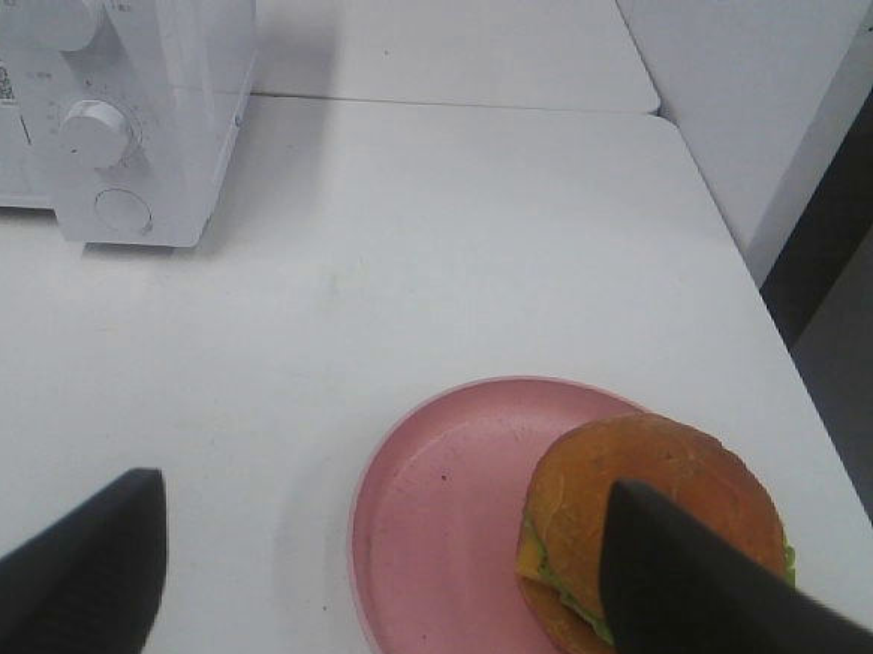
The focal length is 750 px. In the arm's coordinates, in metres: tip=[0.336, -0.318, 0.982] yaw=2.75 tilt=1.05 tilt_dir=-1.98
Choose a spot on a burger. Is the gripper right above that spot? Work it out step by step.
Burger: pixel (661, 461)
Spot straight below the gripper: below the image
Offset right in the image: about 0.117 m
Offset up in the image: about 0.097 m
Image right, in the arm's axes = (cos(yaw), sin(yaw)) = (cos(2.75), sin(2.75)) = (-0.924, 0.382)
Image up, in the arm's axes = (-sin(yaw), cos(yaw)) = (-0.382, -0.924)
Move = offset right * image right + offset up * image up = 0.117 * (-0.924, 0.382) + 0.097 * (-0.382, -0.924) = (-0.145, -0.045) m
New position = tip + move = (0.336, -0.318) + (-0.145, -0.045) = (0.191, -0.363) m
Distance to move = sqrt((-0.145)^2 + (-0.045)^2) = 0.152 m
Lined up (within 0.02 m)? 0.152 >= 0.02, so no
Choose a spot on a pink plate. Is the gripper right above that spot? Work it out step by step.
Pink plate: pixel (432, 546)
Spot straight below the gripper: below the image
Offset right in the image: about 0.035 m
Offset up in the image: about 0.099 m
Image right, in the arm's axes = (cos(yaw), sin(yaw)) = (cos(2.75), sin(2.75)) = (-0.924, 0.382)
Image up, in the arm's axes = (-sin(yaw), cos(yaw)) = (-0.382, -0.924)
Move = offset right * image right + offset up * image up = 0.035 * (-0.924, 0.382) + 0.099 * (-0.382, -0.924) = (-0.070, -0.078) m
New position = tip + move = (0.336, -0.318) + (-0.070, -0.078) = (0.266, -0.396) m
Distance to move = sqrt((-0.070)^2 + (-0.078)^2) = 0.105 m
Lined up (within 0.02 m)? 0.105 >= 0.02, so no
